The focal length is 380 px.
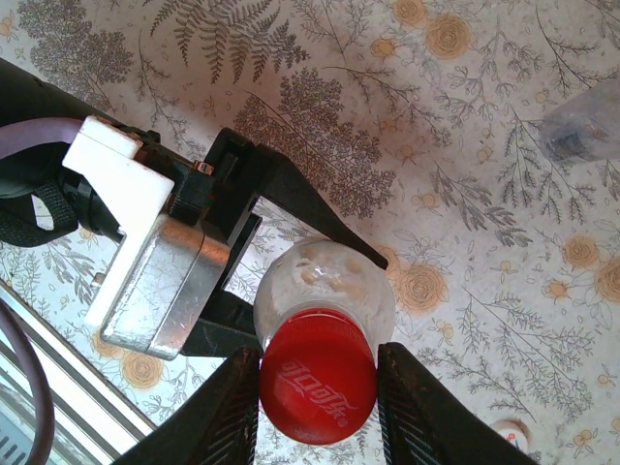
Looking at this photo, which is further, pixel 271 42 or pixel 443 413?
pixel 271 42

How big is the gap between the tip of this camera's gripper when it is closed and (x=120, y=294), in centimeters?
6.2

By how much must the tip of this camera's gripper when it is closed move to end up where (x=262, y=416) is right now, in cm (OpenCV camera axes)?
(-4.8, 13.3, 25.0)

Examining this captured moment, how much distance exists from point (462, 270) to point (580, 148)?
128mm

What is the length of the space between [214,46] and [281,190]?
231 mm

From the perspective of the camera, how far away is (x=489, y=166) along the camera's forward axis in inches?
12.87

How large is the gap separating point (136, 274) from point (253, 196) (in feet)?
0.245

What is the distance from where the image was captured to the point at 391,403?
81mm

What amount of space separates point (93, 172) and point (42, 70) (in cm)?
33.0

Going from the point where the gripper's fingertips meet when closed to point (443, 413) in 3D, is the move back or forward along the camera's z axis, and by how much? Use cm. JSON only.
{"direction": "back", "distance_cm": 3.7}

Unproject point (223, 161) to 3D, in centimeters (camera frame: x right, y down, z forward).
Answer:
(-4.1, -3.5, 17.5)

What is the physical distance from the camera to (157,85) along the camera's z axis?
0.340 meters

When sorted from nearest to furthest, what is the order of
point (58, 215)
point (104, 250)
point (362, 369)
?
point (362, 369) → point (58, 215) → point (104, 250)

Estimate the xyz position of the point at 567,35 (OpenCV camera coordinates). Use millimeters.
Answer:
(219, -172, 320)

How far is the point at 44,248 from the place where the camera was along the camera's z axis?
350mm

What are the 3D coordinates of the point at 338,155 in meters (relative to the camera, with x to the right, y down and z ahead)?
(0.024, -0.071, 0.333)

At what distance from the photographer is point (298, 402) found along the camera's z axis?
0.089 metres

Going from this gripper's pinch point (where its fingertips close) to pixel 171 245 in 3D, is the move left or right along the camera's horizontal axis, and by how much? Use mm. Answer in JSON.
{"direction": "left", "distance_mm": 43}

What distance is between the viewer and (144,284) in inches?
4.37

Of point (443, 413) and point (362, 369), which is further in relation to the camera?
point (362, 369)

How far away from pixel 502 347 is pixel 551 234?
108mm

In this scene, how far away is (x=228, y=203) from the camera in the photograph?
0.566 ft

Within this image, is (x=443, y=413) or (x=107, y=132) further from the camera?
(x=107, y=132)

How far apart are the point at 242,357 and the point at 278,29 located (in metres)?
0.326

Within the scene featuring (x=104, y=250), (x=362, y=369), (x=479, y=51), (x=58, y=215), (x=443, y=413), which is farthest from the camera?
(x=104, y=250)

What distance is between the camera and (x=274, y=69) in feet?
1.094

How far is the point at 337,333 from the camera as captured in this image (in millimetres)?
95
